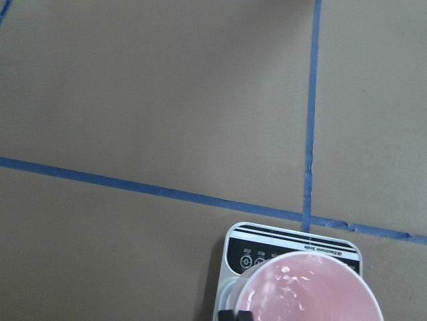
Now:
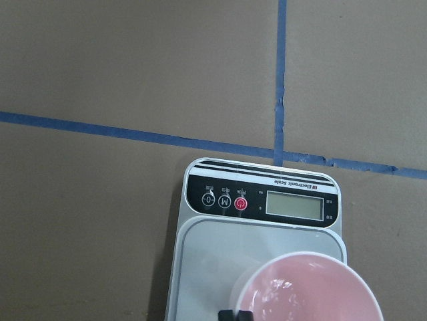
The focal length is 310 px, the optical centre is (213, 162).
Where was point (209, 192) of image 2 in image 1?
[246, 255]
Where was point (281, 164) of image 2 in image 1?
[309, 227]
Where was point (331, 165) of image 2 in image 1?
[353, 230]
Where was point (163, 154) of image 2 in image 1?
[205, 214]
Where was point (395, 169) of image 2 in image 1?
[409, 236]
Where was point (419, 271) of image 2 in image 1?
out of view
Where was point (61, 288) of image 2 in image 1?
out of view
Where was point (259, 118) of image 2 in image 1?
[290, 183]
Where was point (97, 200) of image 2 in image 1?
[146, 255]
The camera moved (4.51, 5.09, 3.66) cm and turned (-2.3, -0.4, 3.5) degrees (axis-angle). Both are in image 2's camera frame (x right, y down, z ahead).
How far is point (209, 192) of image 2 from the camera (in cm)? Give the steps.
Match in image 1: (246, 255)
Lens distortion: small
Corrected for the turn = (246, 255) rotated by (2.3, 0.4, -3.5) degrees = (253, 239)
Parallax in y = 239 − 192 = 47 px
Pixels from centre = 239 − 162 = 77 px
Depth = (focal length × move down − pixels from centre × move ahead) / parallax = (310 × 5.09 − 77 × 3.66) / 47 = (1577.9 − 281.82) / 47 = 1296.08 / 47 = 27.6 cm
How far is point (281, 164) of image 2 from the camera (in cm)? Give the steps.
Match in image 1: (309, 227)
Lens distortion: small
Corrected for the turn = (309, 227) rotated by (2.3, 0.4, -3.5) degrees = (314, 208)
Parallax in y = 208 − 164 = 44 px
Pixels from centre = 208 − 162 = 46 px
Depth = (focal length × move down − pixels from centre × move ahead) / parallax = (310 × 5.09 − 46 × 3.66) / 44 = (1577.9 − 168.36) / 44 = 1409.54 / 44 = 32.0 cm
